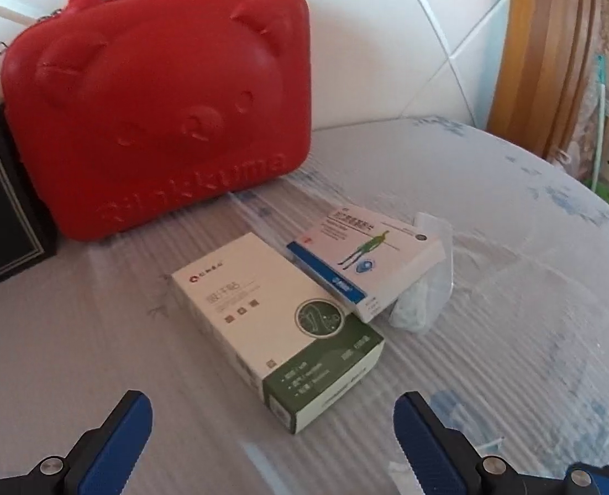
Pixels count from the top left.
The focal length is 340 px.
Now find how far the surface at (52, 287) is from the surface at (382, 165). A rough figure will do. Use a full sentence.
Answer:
Between the surface at (382, 165) and the surface at (52, 287), the distance is 427 millimetres.
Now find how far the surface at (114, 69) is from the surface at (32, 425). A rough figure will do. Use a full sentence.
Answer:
Between the surface at (32, 425) and the surface at (114, 69), the distance is 276 millimetres.
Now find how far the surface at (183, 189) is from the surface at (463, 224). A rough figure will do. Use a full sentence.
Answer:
Between the surface at (463, 224) and the surface at (183, 189), the distance is 304 millimetres.
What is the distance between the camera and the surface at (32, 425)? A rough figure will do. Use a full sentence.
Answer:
Measured from the camera, the surface at (32, 425) is 162 millimetres away.
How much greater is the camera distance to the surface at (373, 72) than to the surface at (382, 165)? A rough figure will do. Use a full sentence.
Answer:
The distance from the camera to the surface at (373, 72) minus the distance to the surface at (382, 165) comes out to 90 millimetres.
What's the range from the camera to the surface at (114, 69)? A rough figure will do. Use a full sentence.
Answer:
From where the picture was taken, the surface at (114, 69) is about 209 millimetres away.
